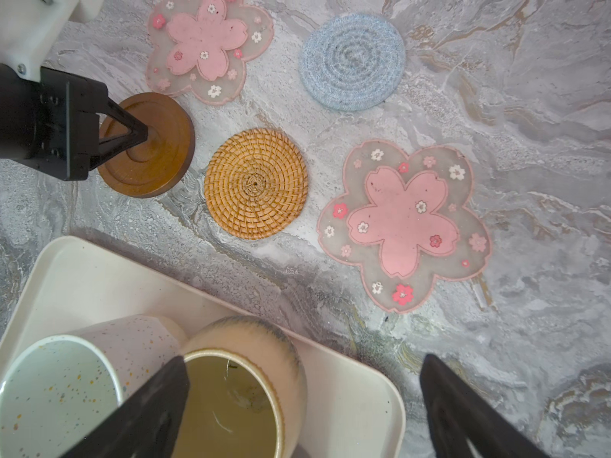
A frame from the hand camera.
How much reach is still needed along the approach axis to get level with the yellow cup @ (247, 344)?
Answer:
roughly 51mm
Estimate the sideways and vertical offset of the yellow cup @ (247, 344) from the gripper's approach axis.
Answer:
left by 33mm, then down by 49mm
